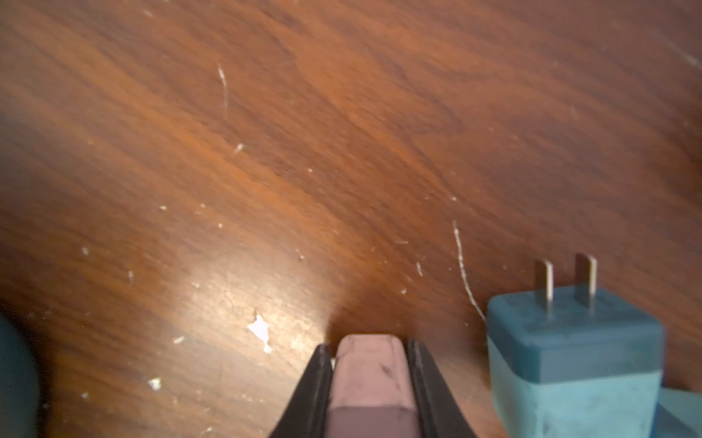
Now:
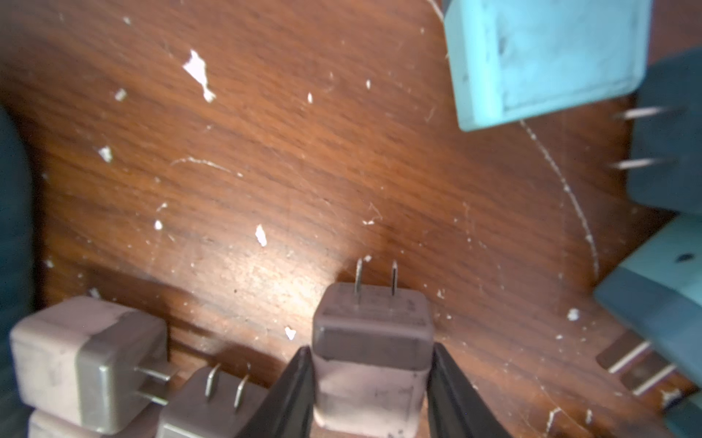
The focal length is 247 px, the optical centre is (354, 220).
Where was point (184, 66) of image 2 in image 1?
[251, 325]
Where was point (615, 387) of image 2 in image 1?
out of view
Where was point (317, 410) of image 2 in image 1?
moved
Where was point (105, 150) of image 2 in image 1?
[155, 383]
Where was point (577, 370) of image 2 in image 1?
out of view
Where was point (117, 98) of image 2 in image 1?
[176, 342]
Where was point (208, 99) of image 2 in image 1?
[271, 353]
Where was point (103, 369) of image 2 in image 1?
out of view
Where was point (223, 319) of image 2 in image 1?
out of view
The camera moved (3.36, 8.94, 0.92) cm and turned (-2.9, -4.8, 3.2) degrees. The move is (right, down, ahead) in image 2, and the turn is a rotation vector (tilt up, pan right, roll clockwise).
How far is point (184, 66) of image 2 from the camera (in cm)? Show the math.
Match in image 1: (251, 325)
Lens distortion: small, but non-square pixels can throw off triangulation
Depth by eye ≈ 9.2 cm
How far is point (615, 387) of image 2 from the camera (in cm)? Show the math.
Match in image 1: out of view, so can't triangulate
Depth by eye ≈ 10.6 cm
